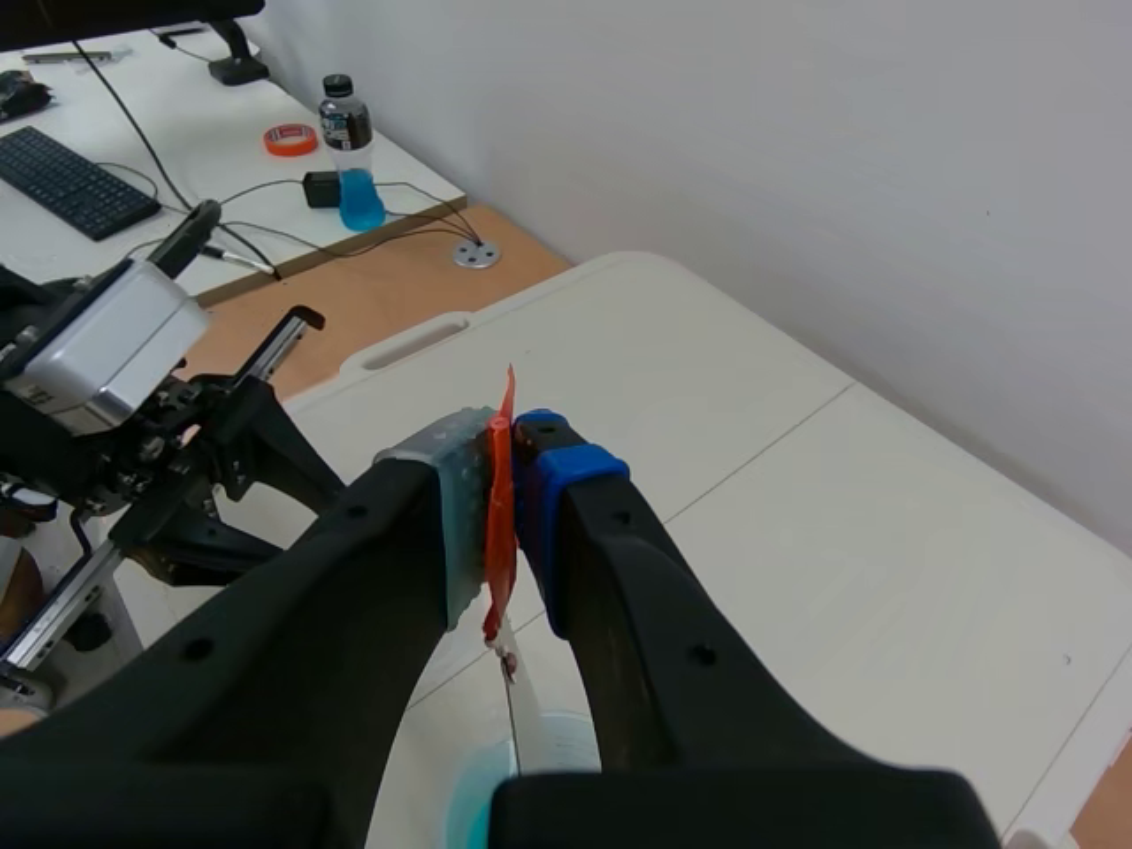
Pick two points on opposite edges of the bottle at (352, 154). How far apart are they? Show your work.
Physical size: about 22.9 cm
Edges: (336, 74), (367, 228)
Size in pixels = sqrt((367 - 336)^2 + (228 - 74)^2) = 157 px
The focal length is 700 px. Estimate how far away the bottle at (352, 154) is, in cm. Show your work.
Depth = focal length * physical size / size in pixels = 700 * 22.9 / 157 = 102.1 cm
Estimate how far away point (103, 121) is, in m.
1.30
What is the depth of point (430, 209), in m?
1.14
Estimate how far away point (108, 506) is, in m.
0.25
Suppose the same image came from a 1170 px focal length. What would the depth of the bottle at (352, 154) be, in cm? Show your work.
Depth = focal length * physical size / size in pixels = 1170 * 22.9 / 157 = 170.7 cm
